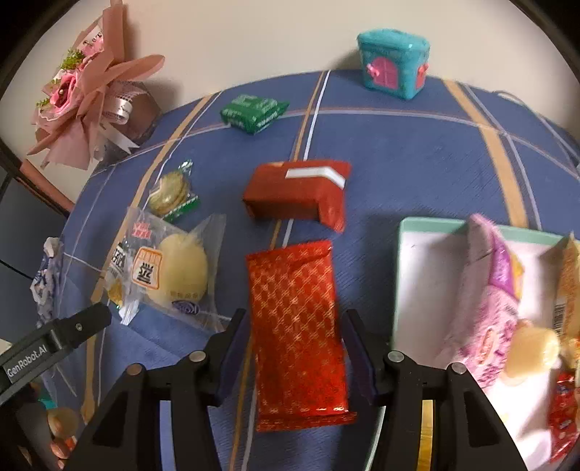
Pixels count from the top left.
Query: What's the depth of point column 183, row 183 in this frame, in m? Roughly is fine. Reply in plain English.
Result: From the lens, point column 183, row 183 is about 0.20 meters away.
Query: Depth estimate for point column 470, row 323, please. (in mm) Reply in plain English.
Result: Along the camera's viewing axis, point column 470, row 323 is 78 millimeters out.
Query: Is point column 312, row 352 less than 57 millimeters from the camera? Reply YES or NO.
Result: NO
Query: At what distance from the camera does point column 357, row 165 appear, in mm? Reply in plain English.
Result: From where the picture was taken, point column 357, row 165 is about 175 millimeters away.
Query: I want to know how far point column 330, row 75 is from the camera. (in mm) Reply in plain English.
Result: Measured from the camera, point column 330, row 75 is 262 millimeters away.
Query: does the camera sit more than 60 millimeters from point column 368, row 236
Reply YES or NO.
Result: YES
